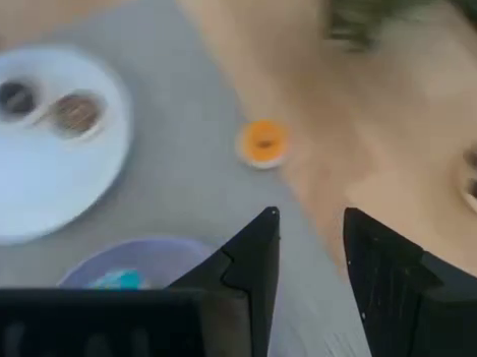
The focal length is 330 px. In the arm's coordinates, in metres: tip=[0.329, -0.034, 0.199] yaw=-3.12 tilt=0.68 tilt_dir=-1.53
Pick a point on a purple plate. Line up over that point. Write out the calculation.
Purple plate: pixel (153, 259)
Spot straight below the gripper: (298, 266)
Gap right in the image: about -0.132 m
Gap up in the image: about 0.004 m
Image right, in the arm's axes = (cos(yaw), sin(yaw)) = (cos(-3.12), sin(-3.12)) = (-1.000, -0.022)
Image up, in the arm's axes = (-sin(yaw), cos(yaw)) = (0.022, -1.000)
Move = gap right * image right + gap up * image up = -0.132 * (-1.000, -0.022) + 0.004 * (0.022, -1.000) = (0.132, -0.001) m
New position = tip + move = (0.329, -0.034) + (0.132, -0.001) = (0.461, -0.035) m
Length of the move = sqrt(0.132^2 + (-0.001)^2) = 0.132 m
Lined up already (within 0.02 m)? 0.132 >= 0.02, so no
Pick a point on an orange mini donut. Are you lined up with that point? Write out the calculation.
Orange mini donut: pixel (261, 142)
Spot straight below the gripper: (298, 266)
Gap right in the image: about -0.035 m
Gap up in the image: about 0.117 m
Image right, in the arm's axes = (cos(yaw), sin(yaw)) = (cos(-3.12), sin(-3.12)) = (-1.000, -0.022)
Image up, in the arm's axes = (-sin(yaw), cos(yaw)) = (0.022, -1.000)
Move = gap right * image right + gap up * image up = -0.035 * (-1.000, -0.022) + 0.117 * (0.022, -1.000) = (0.038, -0.116) m
New position = tip + move = (0.329, -0.034) + (0.038, -0.116) = (0.367, -0.150) m
Length of the move = sqrt(0.038^2 + (-0.116)^2) = 0.122 m
Lined up (within 0.02 m)? 0.122 >= 0.02, so no
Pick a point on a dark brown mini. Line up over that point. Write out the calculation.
Dark brown mini: pixel (14, 97)
Spot straight below the gripper: (298, 266)
Gap right in the image: about -0.286 m
Gap up in the image: about 0.160 m
Image right, in the arm's axes = (cos(yaw), sin(yaw)) = (cos(-3.12), sin(-3.12)) = (-1.000, -0.022)
Image up, in the arm's axes = (-sin(yaw), cos(yaw)) = (0.022, -1.000)
Move = gap right * image right + gap up * image up = -0.286 * (-1.000, -0.022) + 0.160 * (0.022, -1.000) = (0.290, -0.154) m
New position = tip + move = (0.329, -0.034) + (0.290, -0.154) = (0.619, -0.188) m
Length of the move = sqrt(0.290^2 + (-0.154)^2) = 0.328 m
Lined up already (within 0.02 m)? 0.328 >= 0.02, so no
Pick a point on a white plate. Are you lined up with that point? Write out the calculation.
White plate: pixel (19, 184)
Spot straight below the gripper: (298, 266)
Gap right in the image: about -0.275 m
Gap up in the image: about 0.075 m
Image right, in the arm's axes = (cos(yaw), sin(yaw)) = (cos(-3.12), sin(-3.12)) = (-1.000, -0.022)
Image up, in the arm's axes = (-sin(yaw), cos(yaw)) = (0.022, -1.000)
Move = gap right * image right + gap up * image up = -0.275 * (-1.000, -0.022) + 0.075 * (0.022, -1.000) = (0.277, -0.069) m
New position = tip + move = (0.329, -0.034) + (0.277, -0.069) = (0.606, -0.103) m
Length of the move = sqrt(0.277^2 + (-0.069)^2) = 0.285 m
Lined up (within 0.02 m)? 0.285 >= 0.02, so no
